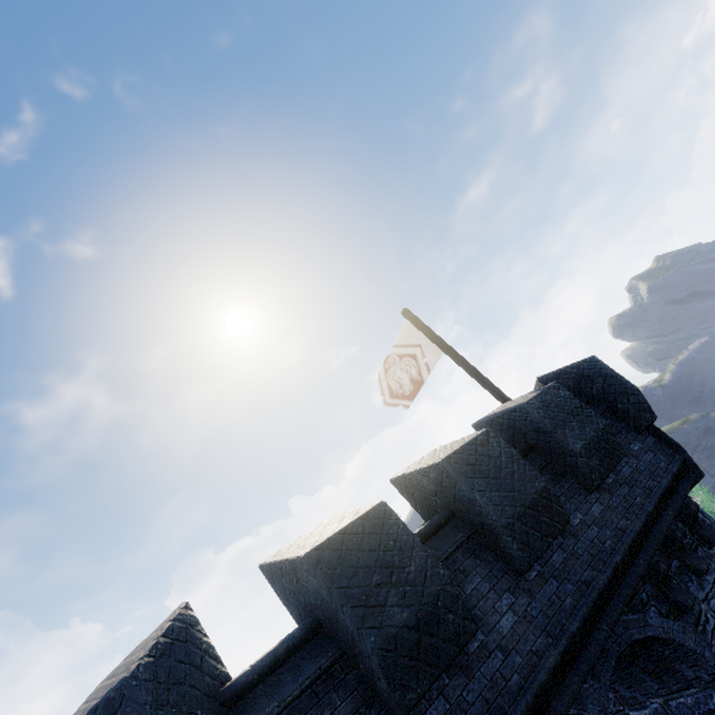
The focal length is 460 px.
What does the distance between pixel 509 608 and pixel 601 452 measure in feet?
11.9

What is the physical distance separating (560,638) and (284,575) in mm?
3564

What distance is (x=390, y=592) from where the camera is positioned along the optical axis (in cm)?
484

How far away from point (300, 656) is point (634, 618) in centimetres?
518

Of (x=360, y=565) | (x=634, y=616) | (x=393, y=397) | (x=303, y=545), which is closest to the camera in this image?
(x=360, y=565)

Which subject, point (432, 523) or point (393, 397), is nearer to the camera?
point (432, 523)

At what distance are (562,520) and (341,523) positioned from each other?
3435 mm

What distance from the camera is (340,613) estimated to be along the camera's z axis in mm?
4554

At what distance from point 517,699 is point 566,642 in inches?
41.5

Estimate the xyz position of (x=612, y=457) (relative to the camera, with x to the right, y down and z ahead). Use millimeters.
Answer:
(4554, 1845, 8104)

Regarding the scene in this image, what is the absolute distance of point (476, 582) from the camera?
5.83 meters

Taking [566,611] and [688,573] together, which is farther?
[688,573]

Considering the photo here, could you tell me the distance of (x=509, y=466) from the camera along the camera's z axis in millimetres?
6862

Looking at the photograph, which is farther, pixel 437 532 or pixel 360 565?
pixel 437 532

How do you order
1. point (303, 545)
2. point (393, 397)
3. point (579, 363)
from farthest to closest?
1. point (393, 397)
2. point (579, 363)
3. point (303, 545)

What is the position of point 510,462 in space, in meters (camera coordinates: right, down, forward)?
(2.35, 1.65, 6.94)

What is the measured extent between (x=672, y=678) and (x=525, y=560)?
3.79m

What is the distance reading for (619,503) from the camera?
7.77m

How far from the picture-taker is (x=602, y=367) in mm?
10140

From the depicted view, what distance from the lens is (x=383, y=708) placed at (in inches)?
175

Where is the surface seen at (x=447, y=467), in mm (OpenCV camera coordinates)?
(1300, 1626, 6491)

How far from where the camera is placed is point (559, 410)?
8.34 meters

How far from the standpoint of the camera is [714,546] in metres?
8.42
